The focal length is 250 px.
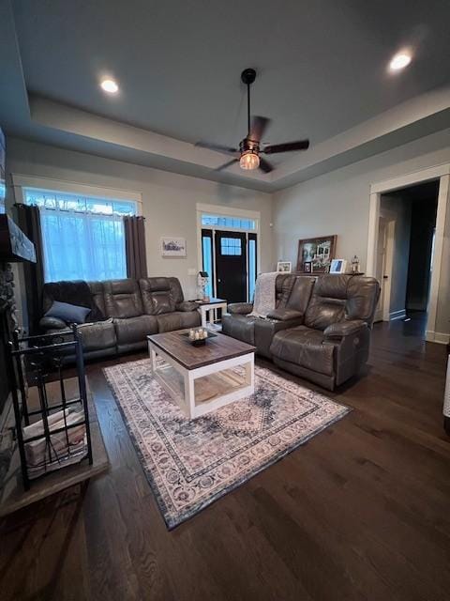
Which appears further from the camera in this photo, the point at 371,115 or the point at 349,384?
the point at 371,115

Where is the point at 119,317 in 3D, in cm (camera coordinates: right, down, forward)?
(-158, 26, 371)

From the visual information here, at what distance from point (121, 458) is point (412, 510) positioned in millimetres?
1649

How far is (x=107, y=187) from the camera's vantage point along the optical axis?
400 centimetres

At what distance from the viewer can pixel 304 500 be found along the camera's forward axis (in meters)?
1.30

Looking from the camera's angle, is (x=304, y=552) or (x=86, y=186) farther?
(x=86, y=186)

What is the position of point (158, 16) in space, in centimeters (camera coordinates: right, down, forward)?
(-54, -232, 202)

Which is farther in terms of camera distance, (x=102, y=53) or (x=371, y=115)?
(x=371, y=115)

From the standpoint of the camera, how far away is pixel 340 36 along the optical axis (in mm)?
2227

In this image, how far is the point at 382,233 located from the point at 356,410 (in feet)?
12.9

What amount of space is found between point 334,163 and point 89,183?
4.12 metres

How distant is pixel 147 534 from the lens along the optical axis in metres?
1.15

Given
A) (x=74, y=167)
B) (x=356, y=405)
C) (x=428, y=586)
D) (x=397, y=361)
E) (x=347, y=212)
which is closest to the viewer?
(x=428, y=586)

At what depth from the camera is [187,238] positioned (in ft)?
16.0

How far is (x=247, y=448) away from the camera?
5.40ft

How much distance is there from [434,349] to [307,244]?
111 inches

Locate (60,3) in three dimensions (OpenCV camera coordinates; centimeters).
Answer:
(-126, -228, 190)

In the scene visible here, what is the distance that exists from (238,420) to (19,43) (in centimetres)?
382

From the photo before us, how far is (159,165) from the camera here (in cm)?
427

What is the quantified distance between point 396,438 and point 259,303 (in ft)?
7.40

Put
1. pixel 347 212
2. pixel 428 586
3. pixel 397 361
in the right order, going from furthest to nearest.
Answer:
1. pixel 347 212
2. pixel 397 361
3. pixel 428 586

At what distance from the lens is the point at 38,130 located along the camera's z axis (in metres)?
3.13

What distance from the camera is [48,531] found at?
1167 millimetres
